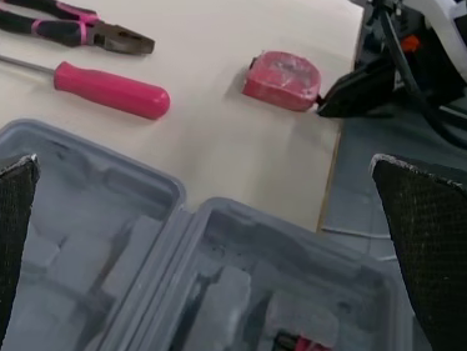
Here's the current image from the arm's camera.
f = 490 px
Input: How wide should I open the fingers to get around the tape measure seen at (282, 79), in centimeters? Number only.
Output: 6.0
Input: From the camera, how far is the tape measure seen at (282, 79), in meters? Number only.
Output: 0.405
